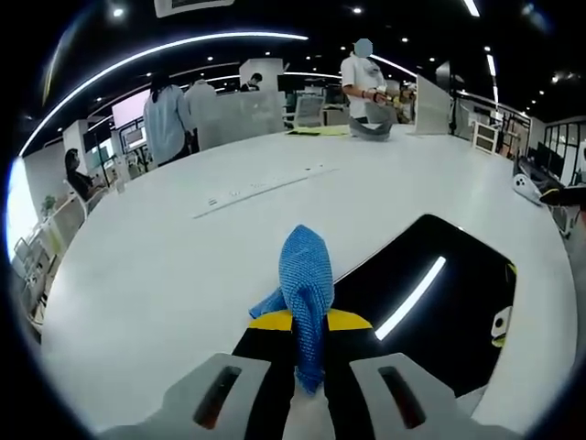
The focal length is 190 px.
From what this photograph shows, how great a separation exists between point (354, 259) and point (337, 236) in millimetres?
38

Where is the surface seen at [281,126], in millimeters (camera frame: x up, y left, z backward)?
(546, 123, -974)

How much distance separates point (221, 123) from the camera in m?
0.812

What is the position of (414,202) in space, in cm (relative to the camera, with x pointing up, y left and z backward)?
(3.4, -17.0, -26.2)

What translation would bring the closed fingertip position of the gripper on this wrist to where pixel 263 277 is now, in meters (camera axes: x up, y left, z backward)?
(0.002, 0.034, -0.045)

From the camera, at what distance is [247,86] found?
3.235 metres

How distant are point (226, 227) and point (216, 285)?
9.3cm

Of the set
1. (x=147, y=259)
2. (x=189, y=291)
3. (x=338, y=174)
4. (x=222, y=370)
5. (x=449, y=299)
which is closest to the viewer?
(x=222, y=370)

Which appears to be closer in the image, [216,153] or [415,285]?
[415,285]

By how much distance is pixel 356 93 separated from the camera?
1.252m

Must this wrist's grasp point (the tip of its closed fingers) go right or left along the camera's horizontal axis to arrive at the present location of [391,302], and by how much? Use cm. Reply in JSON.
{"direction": "right", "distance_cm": 7.1}

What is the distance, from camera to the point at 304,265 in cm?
12.0

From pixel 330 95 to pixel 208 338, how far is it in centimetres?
636.7

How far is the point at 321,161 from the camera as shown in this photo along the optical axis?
429 millimetres

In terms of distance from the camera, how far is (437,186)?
309 mm

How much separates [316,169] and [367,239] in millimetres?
232

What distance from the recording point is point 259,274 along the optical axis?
0.171m

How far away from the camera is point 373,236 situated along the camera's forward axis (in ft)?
0.673

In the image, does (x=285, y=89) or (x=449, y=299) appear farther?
(x=285, y=89)

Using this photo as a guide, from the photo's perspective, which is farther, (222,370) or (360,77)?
(360,77)

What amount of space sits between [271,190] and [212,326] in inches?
9.37

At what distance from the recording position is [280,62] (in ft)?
15.208

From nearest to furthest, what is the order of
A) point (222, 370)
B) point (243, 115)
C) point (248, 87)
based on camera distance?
1. point (222, 370)
2. point (243, 115)
3. point (248, 87)

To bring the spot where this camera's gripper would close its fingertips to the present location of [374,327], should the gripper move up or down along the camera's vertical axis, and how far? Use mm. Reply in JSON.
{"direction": "down", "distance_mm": 22}

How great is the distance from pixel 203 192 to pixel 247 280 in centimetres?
25.5

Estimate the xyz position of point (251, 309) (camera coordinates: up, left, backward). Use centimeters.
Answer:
(-6.4, 4.0, -13.3)

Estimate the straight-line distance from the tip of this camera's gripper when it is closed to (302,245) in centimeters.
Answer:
3.9
